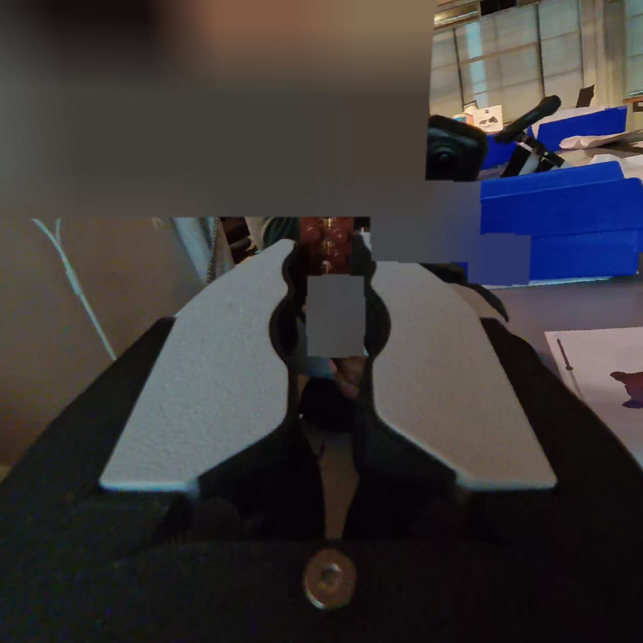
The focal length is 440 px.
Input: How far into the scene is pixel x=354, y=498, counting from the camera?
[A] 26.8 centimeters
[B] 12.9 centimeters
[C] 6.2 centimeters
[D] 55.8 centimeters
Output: A
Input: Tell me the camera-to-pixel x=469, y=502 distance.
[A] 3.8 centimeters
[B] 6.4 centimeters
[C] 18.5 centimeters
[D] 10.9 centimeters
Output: B
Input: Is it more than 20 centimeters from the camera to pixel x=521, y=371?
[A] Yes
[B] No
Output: B
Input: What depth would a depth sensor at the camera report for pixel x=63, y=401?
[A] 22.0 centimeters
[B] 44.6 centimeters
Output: A
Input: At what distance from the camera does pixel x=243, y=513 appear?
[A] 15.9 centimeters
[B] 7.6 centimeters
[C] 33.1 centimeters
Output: B
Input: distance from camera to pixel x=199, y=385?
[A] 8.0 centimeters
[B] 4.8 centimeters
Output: A
